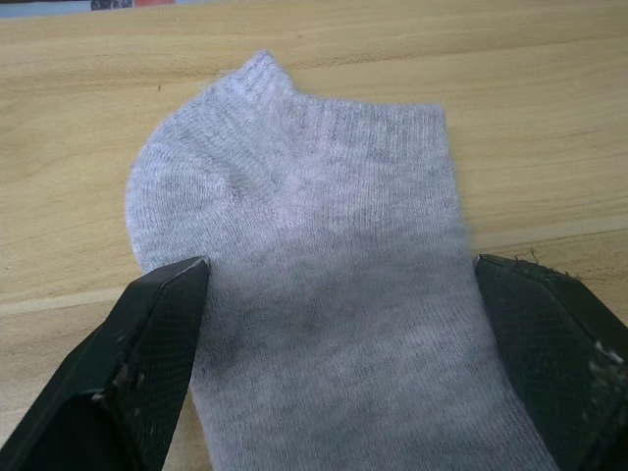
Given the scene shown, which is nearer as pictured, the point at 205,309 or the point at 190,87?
the point at 205,309

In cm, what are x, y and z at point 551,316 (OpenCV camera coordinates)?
(4.5, 1.5, 7.0)

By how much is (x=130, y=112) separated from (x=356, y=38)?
0.084 metres

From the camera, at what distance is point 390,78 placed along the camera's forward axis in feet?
0.444

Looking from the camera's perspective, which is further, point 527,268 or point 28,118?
point 28,118

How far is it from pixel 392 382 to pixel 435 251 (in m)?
0.035

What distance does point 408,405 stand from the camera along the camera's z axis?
0.283 ft

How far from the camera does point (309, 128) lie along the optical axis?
11.0 centimetres

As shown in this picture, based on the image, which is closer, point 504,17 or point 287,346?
point 287,346

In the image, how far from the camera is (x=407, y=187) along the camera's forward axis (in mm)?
105

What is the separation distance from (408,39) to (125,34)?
0.340 ft

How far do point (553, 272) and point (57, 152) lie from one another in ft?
0.466

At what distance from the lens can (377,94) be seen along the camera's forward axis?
5.25 inches

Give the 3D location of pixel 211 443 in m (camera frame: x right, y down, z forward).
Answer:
(-0.023, 0.048, 0.086)

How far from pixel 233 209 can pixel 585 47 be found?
0.467 feet

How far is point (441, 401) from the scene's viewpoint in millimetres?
87

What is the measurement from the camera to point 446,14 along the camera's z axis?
0.474 ft

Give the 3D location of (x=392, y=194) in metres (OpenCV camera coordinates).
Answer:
(0.022, -0.010, 0.103)

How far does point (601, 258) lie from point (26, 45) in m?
0.201

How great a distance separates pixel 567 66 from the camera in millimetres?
137

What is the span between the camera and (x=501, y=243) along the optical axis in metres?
0.113
